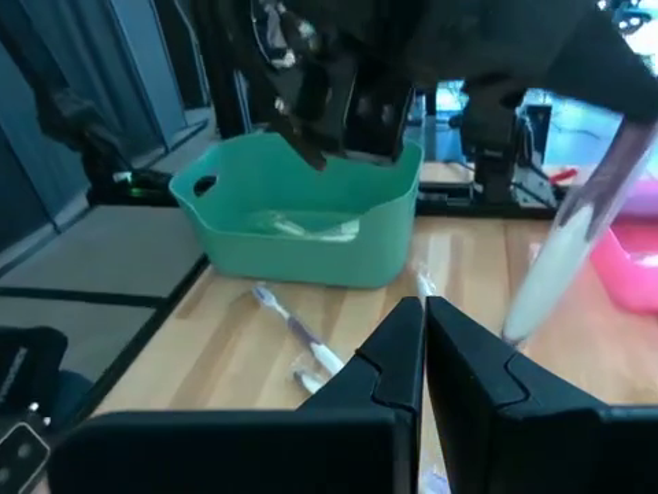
the toothbrush at 307,336 horizontal offset from tool tip	9.3 cm left
wrist image vertical delta from the gripper's centerline to the toothbrush at 307,336	19.0 cm down
TCP to the toothbrush at 307,336 along tool axis	29.1 cm
